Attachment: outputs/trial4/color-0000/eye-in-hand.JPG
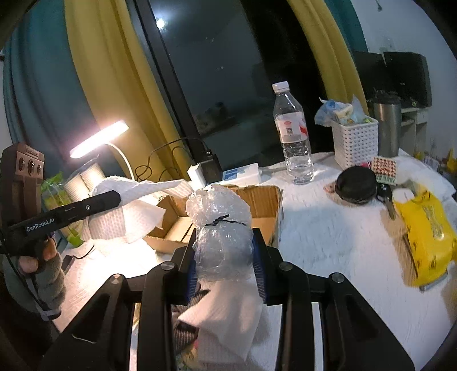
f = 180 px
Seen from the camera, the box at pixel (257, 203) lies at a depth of 311 millimetres.
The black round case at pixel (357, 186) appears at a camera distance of 243 millimetres.
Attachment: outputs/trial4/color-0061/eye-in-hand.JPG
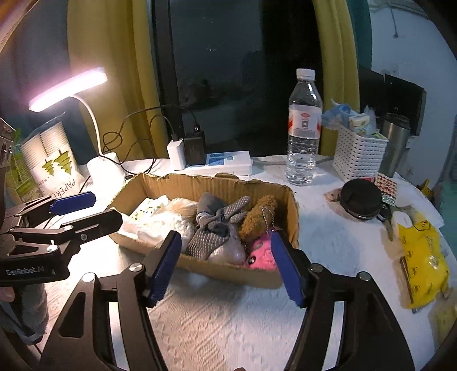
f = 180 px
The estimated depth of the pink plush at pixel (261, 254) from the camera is 181 millimetres.
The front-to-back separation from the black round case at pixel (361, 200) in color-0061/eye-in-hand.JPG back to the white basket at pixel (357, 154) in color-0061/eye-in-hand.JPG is 47 millimetres.
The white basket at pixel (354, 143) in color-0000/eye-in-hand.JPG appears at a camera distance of 290 millimetres.
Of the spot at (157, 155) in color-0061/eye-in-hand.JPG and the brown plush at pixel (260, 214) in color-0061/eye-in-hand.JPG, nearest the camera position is the brown plush at pixel (260, 214) in color-0061/eye-in-hand.JPG.
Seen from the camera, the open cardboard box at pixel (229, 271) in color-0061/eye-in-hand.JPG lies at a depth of 156 millimetres.
